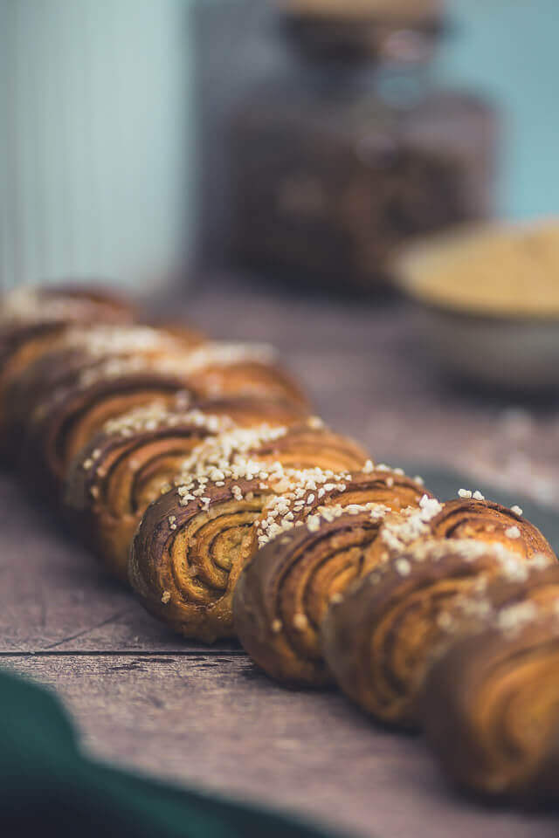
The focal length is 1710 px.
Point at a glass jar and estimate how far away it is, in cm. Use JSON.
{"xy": [355, 153], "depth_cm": 83.7}
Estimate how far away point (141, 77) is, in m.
0.890
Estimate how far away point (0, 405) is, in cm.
65.5
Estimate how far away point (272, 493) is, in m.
0.520
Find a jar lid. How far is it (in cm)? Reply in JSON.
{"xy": [363, 31], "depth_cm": 82.9}
